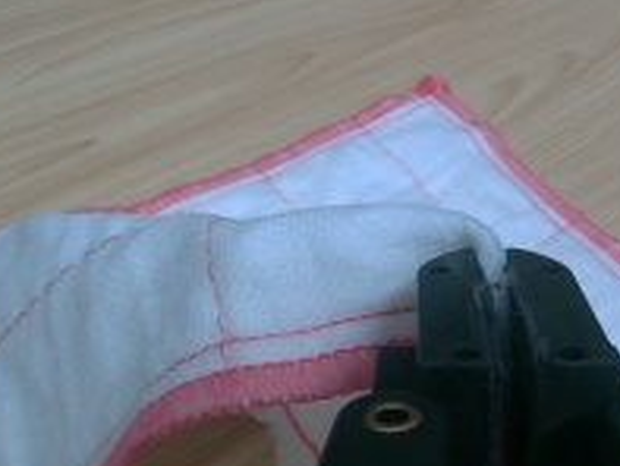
Seen from the camera, the surface at column 162, row 240 lies at a depth of 150 millimeters.
Seen from the camera, the surface at column 372, row 278 lies at a depth of 122 millimeters.
Seen from the camera, the surface at column 577, row 237 lies at a depth of 235 millimeters.
Seen from the camera, the surface at column 319, row 162 lies at a depth of 260 millimeters.
Seen from the camera, the surface at column 306, row 237 lies at a depth of 132 millimeters.
Seen from the camera, the surface at column 530, row 55 lies at a depth of 312 millimeters.
The surface at column 508, row 388 is at a depth of 87 millimeters.
The surface at column 530, row 55 lies at a distance from the surface at column 319, row 162 of about 125 millimeters.
